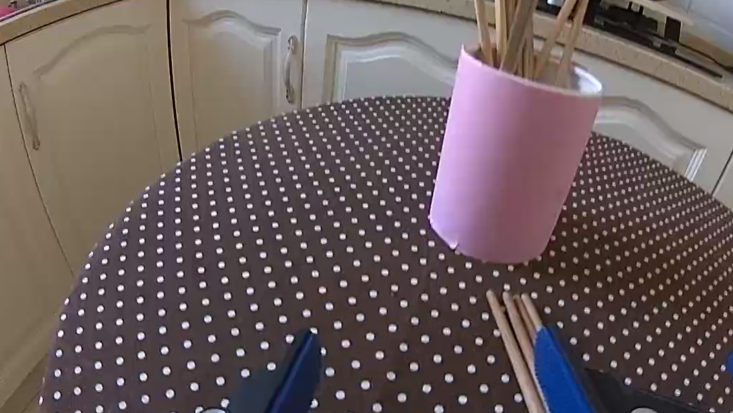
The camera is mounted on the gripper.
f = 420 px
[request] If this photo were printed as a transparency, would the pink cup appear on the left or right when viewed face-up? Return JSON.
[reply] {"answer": "right"}
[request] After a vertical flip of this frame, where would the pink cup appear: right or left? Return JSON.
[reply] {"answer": "right"}
